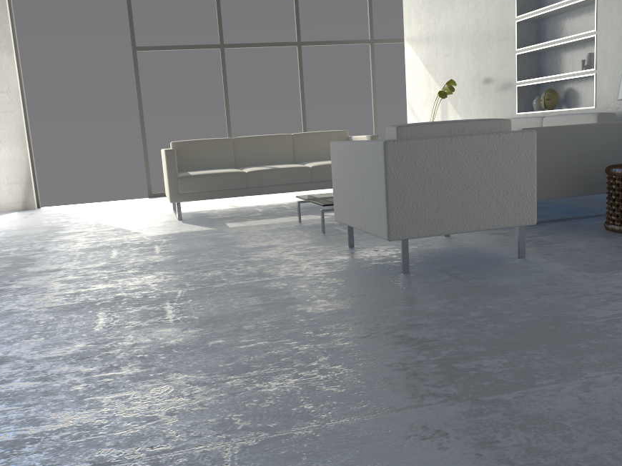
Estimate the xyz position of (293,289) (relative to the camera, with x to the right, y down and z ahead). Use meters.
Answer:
(-0.07, 0.24, 2.69)

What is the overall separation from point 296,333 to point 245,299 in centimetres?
54

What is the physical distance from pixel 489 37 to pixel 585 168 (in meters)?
2.06

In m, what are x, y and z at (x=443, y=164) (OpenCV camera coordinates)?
(0.58, -0.30, 2.80)

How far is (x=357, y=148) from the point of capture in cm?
306

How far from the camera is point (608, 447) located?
1240 millimetres

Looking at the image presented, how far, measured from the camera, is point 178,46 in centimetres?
754

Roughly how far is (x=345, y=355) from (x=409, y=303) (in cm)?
58

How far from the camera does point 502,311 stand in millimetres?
2172

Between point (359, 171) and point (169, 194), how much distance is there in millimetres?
2627

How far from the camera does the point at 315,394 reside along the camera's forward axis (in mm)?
1587

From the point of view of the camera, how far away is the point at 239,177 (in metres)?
5.37

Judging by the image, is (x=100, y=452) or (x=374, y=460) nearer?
(x=374, y=460)

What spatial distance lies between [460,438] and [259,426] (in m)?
0.44

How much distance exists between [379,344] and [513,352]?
0.39m

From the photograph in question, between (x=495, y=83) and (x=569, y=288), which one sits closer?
(x=569, y=288)

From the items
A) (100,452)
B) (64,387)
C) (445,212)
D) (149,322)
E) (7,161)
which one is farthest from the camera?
(7,161)

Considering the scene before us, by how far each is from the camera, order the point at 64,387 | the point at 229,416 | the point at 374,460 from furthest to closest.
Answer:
1. the point at 64,387
2. the point at 229,416
3. the point at 374,460

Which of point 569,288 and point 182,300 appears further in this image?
point 182,300

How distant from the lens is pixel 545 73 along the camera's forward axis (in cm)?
516

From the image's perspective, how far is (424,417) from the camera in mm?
1423

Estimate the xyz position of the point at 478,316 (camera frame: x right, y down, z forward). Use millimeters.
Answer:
(567, 282, 2140)

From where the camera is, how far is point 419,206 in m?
2.80
